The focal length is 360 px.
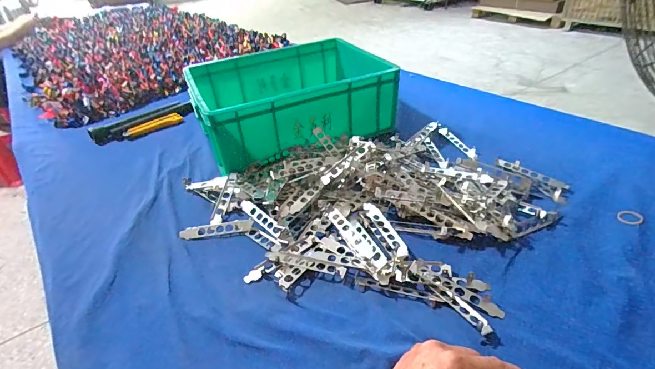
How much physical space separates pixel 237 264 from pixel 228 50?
3.442ft

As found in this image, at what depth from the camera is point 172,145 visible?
33.35 inches

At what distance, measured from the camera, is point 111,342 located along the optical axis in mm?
437

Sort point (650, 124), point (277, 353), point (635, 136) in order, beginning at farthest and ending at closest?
1. point (650, 124)
2. point (635, 136)
3. point (277, 353)

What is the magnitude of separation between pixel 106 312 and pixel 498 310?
1.638 ft

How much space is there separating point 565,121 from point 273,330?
29.92 inches

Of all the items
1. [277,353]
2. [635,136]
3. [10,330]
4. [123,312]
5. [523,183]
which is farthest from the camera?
[10,330]

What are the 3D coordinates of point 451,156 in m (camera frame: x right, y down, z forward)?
(0.243, -0.054, 0.704)

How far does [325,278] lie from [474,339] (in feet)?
0.635

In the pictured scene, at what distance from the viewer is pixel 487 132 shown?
31.20 inches

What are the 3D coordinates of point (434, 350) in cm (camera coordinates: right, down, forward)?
(9.9, 15.3, 33.1)

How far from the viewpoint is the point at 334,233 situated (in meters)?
0.553

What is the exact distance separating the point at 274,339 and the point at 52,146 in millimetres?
831

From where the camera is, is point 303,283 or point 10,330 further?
point 10,330

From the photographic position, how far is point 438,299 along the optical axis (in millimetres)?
447

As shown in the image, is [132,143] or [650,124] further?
[650,124]

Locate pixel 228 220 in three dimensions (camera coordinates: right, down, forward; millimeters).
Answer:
(-167, 61, 606)

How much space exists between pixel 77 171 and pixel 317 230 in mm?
606

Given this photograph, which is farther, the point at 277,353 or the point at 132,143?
the point at 132,143

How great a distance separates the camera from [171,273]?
0.525 meters

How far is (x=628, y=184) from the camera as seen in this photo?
1.968 ft

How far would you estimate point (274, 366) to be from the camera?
1.317ft

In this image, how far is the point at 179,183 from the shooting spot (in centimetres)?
70.7
